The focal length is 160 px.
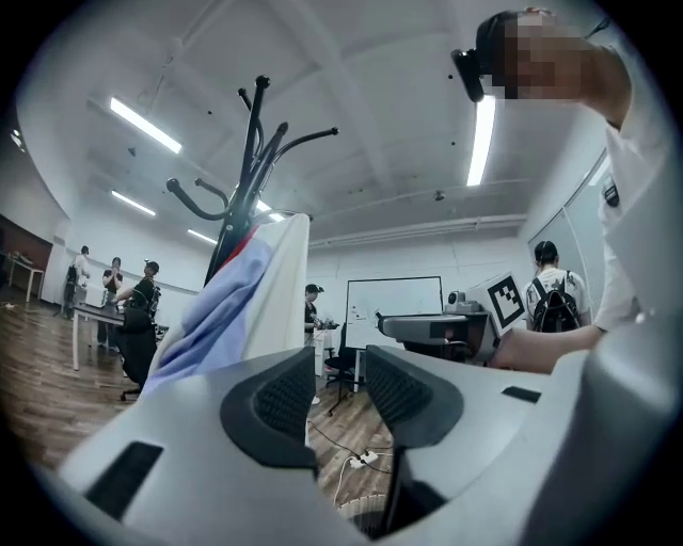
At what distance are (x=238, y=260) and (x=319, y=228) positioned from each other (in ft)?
13.036

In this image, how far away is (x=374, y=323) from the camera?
2.030 m

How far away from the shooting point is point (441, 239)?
2873mm

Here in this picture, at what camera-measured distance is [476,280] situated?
2313mm

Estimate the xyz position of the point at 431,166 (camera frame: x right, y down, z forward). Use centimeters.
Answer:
(167.9, -187.1, 241.9)

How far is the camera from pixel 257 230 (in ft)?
0.881

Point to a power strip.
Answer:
(364, 459)

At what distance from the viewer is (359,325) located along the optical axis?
6.935 feet

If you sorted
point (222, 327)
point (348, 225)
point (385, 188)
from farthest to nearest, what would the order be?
point (348, 225), point (385, 188), point (222, 327)

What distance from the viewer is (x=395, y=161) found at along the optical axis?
8.061 feet

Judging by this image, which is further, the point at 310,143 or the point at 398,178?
the point at 398,178

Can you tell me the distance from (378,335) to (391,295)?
0.541m

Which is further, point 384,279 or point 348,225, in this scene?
point 348,225

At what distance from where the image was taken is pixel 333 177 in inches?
113.22

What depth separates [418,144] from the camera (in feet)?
6.809

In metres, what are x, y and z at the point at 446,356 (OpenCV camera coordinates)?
(0.137, 0.113, 0.170)

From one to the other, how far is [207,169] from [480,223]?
16.765 ft

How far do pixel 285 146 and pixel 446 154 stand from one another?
10.154ft
